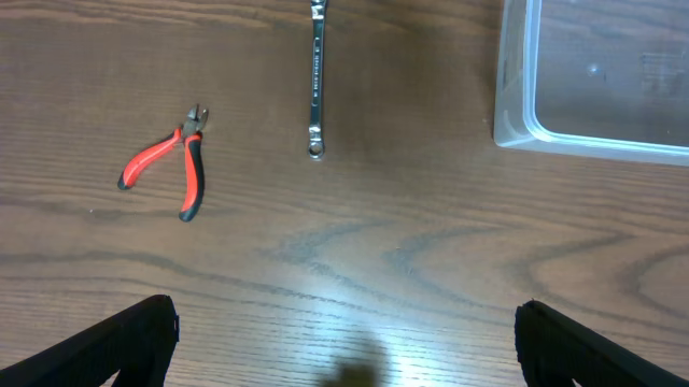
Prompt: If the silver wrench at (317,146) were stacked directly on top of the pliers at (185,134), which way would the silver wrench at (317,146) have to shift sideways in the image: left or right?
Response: left

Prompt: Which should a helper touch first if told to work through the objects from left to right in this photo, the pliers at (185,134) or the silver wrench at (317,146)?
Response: the pliers

